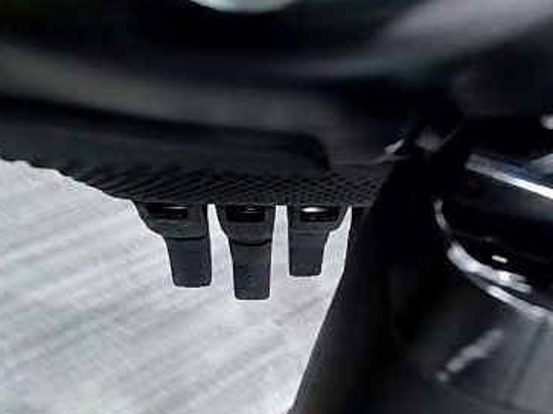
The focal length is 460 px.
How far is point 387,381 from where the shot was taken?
78 millimetres

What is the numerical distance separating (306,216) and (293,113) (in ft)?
0.269

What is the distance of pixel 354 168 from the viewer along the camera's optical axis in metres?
0.081

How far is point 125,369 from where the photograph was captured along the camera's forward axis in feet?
1.962

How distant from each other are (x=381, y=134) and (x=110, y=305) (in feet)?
1.975

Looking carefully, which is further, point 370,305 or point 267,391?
point 267,391

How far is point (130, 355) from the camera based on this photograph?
602 millimetres

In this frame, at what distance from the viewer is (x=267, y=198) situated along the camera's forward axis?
3.87 inches

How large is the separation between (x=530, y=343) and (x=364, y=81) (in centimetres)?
4.5

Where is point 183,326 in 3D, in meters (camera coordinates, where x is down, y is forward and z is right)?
(0.164, 0.629, -0.126)

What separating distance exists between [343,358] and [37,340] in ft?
1.930

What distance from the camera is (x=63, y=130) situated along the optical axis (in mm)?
67

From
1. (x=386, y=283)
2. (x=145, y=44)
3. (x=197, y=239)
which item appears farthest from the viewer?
(x=197, y=239)

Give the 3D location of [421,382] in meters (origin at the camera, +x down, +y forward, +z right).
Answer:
(0.030, 0.074, 0.025)

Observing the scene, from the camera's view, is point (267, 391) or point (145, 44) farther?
point (267, 391)

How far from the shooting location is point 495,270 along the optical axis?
0.067 meters

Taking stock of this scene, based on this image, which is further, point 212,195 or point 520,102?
point 212,195

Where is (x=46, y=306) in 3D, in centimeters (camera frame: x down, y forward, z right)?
(12.4, 58.6, -28.0)

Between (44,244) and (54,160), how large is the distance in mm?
580

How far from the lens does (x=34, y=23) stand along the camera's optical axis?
5.6cm

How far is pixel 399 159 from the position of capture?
3.05 inches

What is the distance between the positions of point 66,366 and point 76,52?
0.610 m

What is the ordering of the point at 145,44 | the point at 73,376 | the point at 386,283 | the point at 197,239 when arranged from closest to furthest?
the point at 145,44 → the point at 386,283 → the point at 197,239 → the point at 73,376
